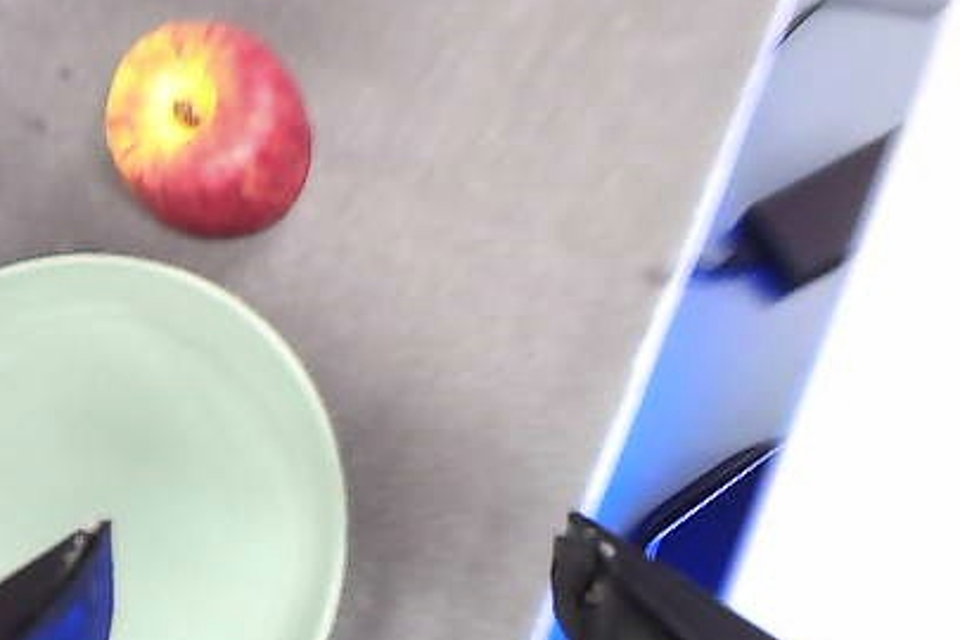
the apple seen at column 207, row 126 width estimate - 6.9 cm
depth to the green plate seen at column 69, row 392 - 39.8 cm
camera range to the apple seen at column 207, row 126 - 35.7 cm
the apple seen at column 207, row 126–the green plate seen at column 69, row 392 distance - 11.4 cm
